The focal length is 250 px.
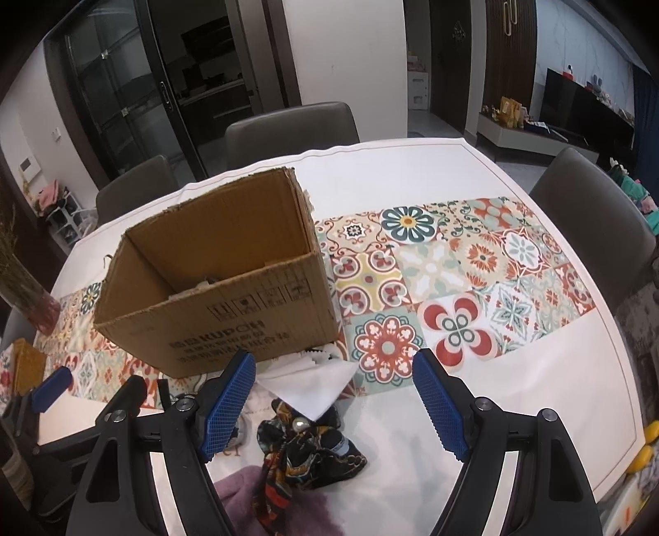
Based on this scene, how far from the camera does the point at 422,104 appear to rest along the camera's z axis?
2.773 metres

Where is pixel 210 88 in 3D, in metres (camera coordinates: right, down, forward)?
(-1.613, -2.571, 2.301)

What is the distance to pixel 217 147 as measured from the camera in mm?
2693

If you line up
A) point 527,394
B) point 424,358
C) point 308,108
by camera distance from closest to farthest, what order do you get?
point 424,358 < point 527,394 < point 308,108

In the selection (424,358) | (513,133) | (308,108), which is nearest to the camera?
(424,358)

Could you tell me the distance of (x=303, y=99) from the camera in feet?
3.608

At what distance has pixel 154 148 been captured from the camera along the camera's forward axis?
1294 millimetres

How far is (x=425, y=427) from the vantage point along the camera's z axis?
225mm

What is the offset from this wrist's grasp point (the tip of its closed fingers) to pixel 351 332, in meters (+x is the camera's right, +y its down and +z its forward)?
(0.021, 0.021, 0.172)

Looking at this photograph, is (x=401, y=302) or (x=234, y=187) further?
(x=401, y=302)

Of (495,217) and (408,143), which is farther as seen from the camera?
(408,143)

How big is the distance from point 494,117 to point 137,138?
286.8 cm

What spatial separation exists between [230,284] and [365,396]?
0.602ft

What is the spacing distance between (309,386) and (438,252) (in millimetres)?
267

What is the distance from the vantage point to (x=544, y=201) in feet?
1.497

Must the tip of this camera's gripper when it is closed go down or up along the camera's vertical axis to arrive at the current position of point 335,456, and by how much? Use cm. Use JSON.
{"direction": "down", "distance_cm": 10.7}

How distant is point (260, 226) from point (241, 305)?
152mm

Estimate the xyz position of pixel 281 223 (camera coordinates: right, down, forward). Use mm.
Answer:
(-66, -78, 317)

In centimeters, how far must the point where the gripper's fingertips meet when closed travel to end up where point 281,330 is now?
11.9

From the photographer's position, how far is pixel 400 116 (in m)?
1.226

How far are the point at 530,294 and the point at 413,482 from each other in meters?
0.299

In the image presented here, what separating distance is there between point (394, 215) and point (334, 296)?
0.187 meters

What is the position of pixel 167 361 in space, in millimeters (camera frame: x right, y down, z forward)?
(-189, 88, 235)

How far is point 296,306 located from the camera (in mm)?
212

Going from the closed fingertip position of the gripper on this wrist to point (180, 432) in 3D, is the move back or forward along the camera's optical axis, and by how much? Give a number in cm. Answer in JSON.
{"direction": "back", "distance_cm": 7.0}

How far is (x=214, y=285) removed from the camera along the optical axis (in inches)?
6.52
